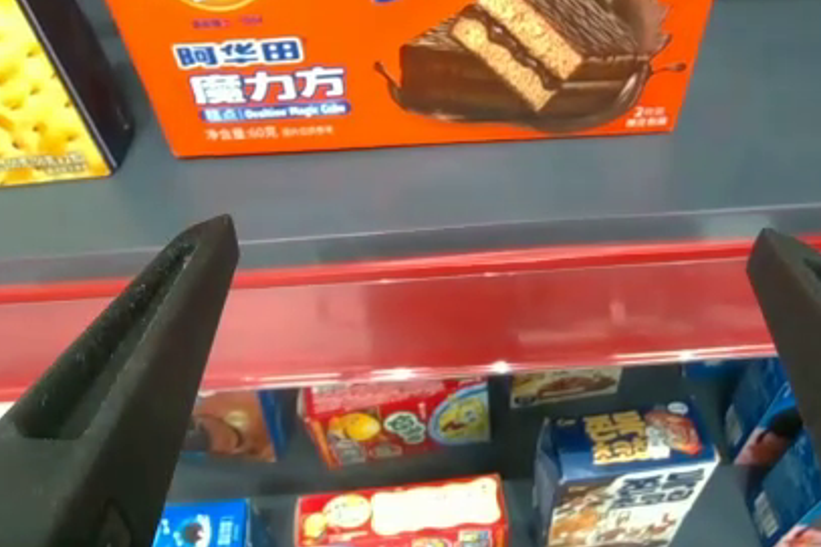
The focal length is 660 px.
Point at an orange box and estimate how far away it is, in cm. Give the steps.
Pixel: (422, 25)
Endpoints: (124, 35), (702, 35)
Size in pixels = 702 − 124 = 578 px
Physical size ≈ 17.5 cm
Depth = focal length × physical size ÷ size in pixels = 660 × 17.5 ÷ 578 = 20.0 cm
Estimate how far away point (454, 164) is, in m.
0.228
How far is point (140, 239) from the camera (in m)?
0.211
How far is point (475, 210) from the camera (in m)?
0.214
